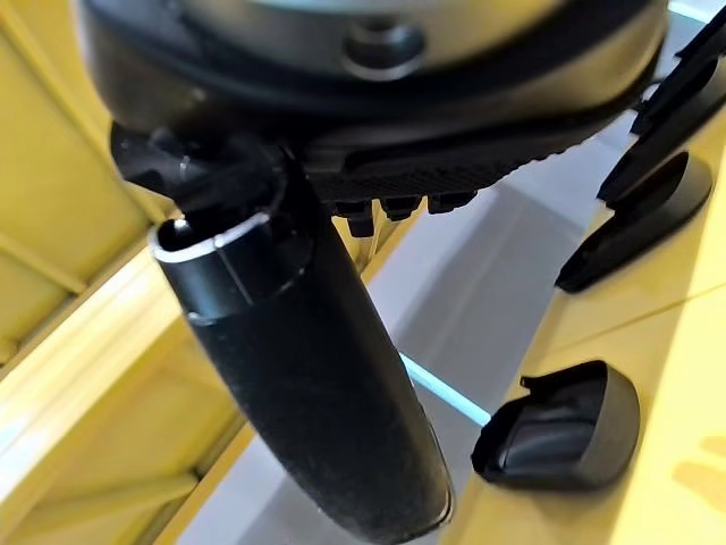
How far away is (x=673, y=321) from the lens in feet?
1.165

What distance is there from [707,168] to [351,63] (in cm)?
58.8

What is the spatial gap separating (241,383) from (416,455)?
46mm

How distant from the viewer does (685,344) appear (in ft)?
1.057

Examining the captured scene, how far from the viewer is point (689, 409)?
0.909ft

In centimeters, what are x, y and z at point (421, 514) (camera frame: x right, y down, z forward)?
(1.6, 6.0, 8.9)

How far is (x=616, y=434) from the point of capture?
0.300 meters

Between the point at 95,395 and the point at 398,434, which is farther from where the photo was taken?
the point at 95,395

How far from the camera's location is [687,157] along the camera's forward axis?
1.407 feet

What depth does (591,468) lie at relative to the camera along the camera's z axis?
0.299m

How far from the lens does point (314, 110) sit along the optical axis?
50 mm

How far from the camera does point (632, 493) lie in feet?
0.920

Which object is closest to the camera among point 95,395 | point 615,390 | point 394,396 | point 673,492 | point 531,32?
point 531,32

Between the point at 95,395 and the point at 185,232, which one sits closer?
the point at 185,232

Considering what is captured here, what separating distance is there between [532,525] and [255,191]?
0.469m

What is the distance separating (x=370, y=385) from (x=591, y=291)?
641mm

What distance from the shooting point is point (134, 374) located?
0.664 ft

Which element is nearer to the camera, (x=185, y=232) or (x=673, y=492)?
(x=185, y=232)

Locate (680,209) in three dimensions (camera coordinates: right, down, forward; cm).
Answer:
(39.1, -8.9, 42.0)

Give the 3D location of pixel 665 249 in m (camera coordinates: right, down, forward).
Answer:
(0.397, -0.043, 0.448)

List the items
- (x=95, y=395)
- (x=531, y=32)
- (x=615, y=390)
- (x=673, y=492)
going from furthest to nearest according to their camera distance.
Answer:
(x=615, y=390), (x=673, y=492), (x=95, y=395), (x=531, y=32)

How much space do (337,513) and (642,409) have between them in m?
0.370
